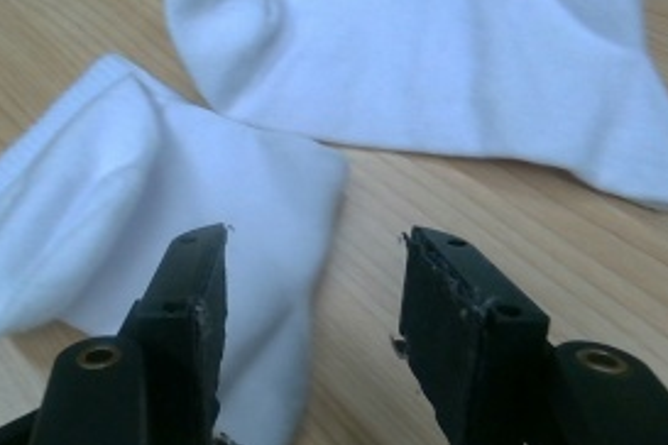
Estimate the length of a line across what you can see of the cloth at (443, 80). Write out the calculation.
Actual size ≈ 14.6 cm
Endpoints: (196, 80), (661, 80)
Apparent size = 661 − 196 = 465 px
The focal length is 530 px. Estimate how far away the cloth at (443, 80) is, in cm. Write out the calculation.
Distance = focal length × actual size / apparent size = 530 × 14.6 / 465 = 16.6 cm
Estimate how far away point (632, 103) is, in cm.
16.2
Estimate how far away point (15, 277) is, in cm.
15.2
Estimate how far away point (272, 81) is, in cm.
18.5
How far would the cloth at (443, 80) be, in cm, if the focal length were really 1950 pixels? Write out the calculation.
Distance = focal length × actual size / apparent size = 1950 × 14.6 / 465 = 61.2 cm
